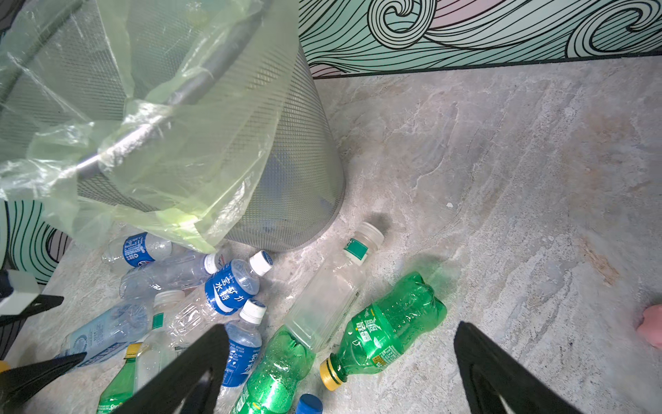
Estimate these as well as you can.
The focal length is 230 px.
* **range to the green bottle @ [390, 323]:** 0.26 meters
* **the point at [268, 135] observed depth:** 0.18 meters
* **depth at the point at [100, 19]:** 0.24 meters
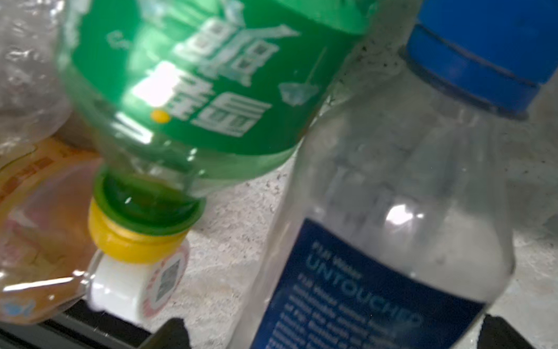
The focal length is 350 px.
* **range to the point at [318, 32]:** 0.06 meters
* **the point at [299, 140] observed depth:** 0.09 meters
* **depth at the point at [341, 325]:** 0.08 meters
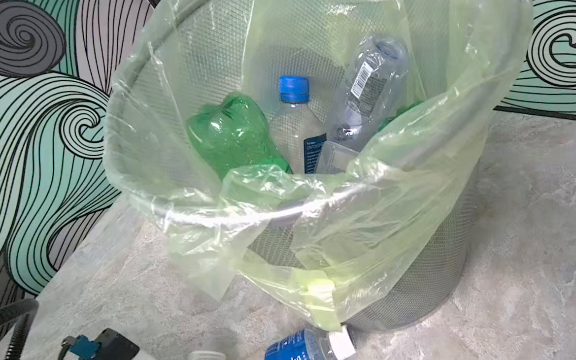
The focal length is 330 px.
* **range to the green bottle @ [233, 133]:** 0.29 meters
* **the point at [219, 196] observed depth:** 0.15 meters
* **depth at the point at [182, 14]:** 0.31 meters
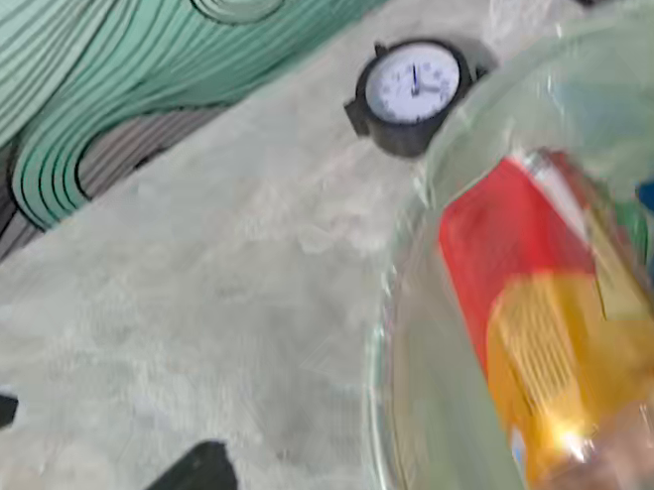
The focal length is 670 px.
* **range to the bin @ [392, 387]:** 0.23 meters
* **the point at [193, 483] observed depth:** 0.10 meters
* **depth at the point at [342, 433]:** 0.52 meters
